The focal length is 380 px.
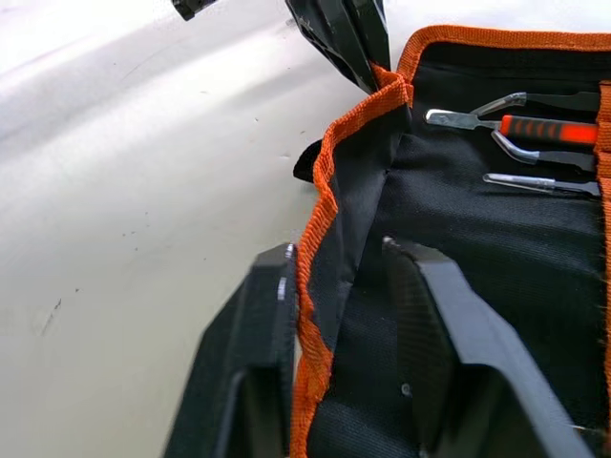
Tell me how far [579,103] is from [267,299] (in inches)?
7.10

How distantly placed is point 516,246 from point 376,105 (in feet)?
0.242

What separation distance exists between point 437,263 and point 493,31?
170mm

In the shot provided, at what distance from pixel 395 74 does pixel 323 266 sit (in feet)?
0.315

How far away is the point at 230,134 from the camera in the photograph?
0.208 meters

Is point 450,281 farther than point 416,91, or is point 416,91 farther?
point 416,91

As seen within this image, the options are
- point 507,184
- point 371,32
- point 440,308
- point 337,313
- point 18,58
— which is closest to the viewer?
point 440,308

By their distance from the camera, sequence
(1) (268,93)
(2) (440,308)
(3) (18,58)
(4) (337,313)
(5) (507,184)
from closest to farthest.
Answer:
1. (2) (440,308)
2. (4) (337,313)
3. (5) (507,184)
4. (1) (268,93)
5. (3) (18,58)

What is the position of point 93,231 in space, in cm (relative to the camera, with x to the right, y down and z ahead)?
(-10.6, 0.3, 18.7)

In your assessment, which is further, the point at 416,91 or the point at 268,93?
the point at 268,93

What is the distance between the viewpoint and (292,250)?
79 millimetres

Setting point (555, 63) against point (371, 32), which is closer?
point (371, 32)

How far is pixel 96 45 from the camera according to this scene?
29.8 cm

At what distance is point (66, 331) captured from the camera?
0.158 m

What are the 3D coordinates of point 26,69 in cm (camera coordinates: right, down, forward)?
(-21.9, -12.4, 29.4)

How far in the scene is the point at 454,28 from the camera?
0.165 m

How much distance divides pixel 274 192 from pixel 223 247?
35 mm

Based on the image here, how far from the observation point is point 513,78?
0.501 ft

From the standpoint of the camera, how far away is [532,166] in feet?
0.447

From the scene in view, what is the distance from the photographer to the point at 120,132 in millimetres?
229

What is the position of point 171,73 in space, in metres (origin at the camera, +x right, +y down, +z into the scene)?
(-0.091, -0.104, 0.256)

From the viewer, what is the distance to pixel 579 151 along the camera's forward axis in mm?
159

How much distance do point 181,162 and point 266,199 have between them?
2.39 inches
